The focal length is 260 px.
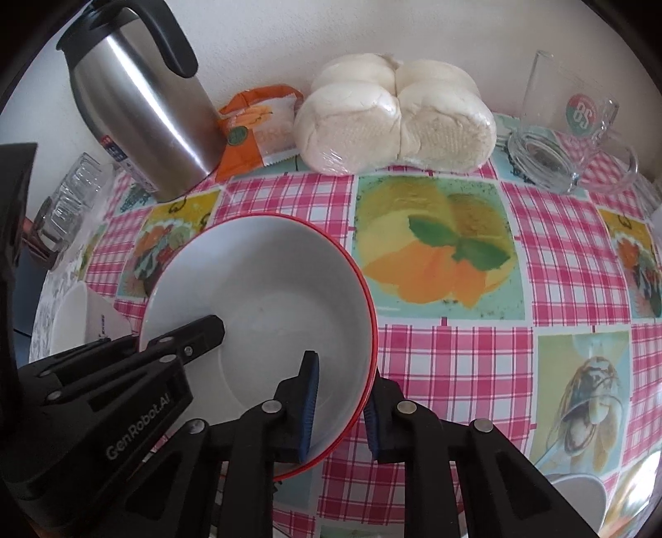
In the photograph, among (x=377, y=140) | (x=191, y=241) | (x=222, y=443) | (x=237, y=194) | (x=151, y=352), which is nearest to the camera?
(x=222, y=443)

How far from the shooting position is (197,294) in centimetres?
12.7

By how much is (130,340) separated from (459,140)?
24.0cm

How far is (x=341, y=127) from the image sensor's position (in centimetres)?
14.0

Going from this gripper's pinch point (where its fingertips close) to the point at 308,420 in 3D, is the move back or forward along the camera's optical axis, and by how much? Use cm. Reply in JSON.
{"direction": "back", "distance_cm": 5.2}

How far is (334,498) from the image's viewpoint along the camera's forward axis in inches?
4.37

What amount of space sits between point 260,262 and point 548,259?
191mm

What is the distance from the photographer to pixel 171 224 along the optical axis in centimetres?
21.5

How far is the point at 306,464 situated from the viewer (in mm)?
71

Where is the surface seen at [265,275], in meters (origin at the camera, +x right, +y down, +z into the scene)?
(-0.040, -0.009, 0.141)

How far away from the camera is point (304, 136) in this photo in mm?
151

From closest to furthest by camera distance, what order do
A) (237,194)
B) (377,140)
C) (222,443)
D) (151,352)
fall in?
(222,443) < (151,352) < (377,140) < (237,194)

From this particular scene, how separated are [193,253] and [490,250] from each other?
0.579 ft

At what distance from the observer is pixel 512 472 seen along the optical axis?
0.044m

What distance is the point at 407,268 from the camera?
0.150 meters

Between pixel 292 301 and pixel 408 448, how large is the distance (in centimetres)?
10.6

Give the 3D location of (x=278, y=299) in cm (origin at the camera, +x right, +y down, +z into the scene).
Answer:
(-3.4, 0.5, 15.0)

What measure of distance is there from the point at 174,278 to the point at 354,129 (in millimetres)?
140

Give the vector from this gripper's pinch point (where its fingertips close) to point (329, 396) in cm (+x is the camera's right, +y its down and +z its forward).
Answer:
(-0.4, 2.0, 0.0)

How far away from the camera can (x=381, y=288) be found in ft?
0.489

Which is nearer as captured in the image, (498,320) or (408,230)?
(498,320)

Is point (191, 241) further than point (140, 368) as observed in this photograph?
Yes

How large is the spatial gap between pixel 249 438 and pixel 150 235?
0.257 m

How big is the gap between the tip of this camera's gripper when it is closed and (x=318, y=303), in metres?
0.034

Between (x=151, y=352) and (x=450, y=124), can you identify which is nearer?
(x=151, y=352)

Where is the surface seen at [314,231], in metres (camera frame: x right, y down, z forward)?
(-0.009, -0.024, 0.099)

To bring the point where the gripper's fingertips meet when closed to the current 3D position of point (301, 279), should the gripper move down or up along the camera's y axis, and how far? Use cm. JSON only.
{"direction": "up", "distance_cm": 4.3}
